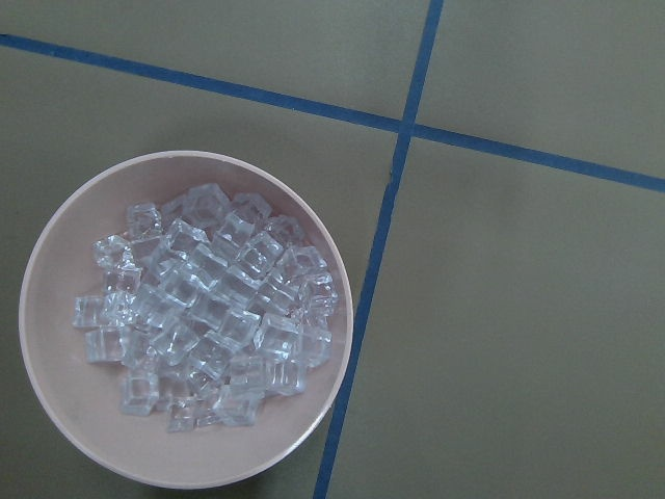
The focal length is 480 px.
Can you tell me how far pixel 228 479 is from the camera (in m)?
0.29

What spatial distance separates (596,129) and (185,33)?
13.04 inches

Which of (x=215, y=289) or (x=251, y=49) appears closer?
(x=215, y=289)

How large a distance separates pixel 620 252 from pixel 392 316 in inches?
7.24

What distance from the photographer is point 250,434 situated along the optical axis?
327mm

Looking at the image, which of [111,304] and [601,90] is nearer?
[111,304]

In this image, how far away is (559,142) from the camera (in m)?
0.37

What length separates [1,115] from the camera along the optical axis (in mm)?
387

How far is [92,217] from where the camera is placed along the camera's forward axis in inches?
12.31

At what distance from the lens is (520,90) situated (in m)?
0.37

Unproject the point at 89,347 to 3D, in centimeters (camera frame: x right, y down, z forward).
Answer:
(-16.9, 6.9, 33.2)

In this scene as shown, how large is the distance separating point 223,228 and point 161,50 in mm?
170

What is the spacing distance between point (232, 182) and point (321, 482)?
0.24 meters

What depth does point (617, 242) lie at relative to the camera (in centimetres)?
37.2

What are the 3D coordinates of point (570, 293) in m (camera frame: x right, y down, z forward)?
(0.184, 0.036, 0.373)

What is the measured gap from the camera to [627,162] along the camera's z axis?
37.1 centimetres

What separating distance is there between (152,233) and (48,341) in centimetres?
9.4

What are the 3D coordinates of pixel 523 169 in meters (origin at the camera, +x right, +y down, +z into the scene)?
(0.147, -0.061, 0.374)

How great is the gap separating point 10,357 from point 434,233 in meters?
0.35

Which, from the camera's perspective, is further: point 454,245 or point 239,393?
point 454,245

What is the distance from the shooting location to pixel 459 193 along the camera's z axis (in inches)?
14.79
